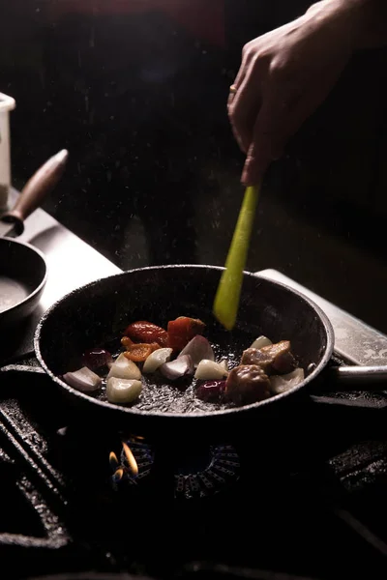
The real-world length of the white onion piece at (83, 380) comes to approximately 3.4 centimeters.
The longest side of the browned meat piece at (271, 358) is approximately 4.7 centimeters.
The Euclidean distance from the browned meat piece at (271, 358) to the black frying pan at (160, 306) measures 15.7 centimeters.
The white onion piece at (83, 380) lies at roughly 77.8 centimeters from the camera.
